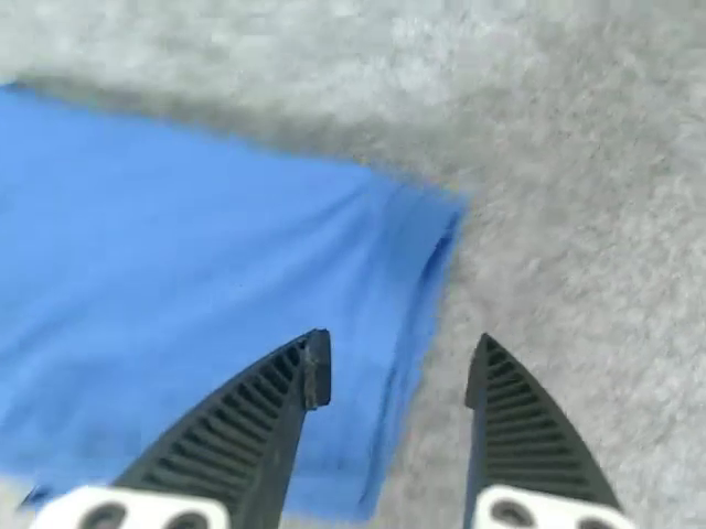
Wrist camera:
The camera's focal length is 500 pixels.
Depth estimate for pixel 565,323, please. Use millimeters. 216 mm from the camera.
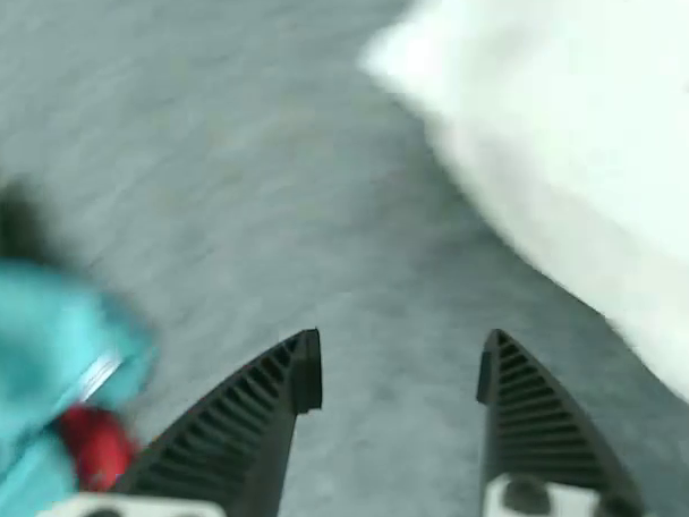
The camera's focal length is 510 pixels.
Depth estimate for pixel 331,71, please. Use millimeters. 261 mm from the camera.
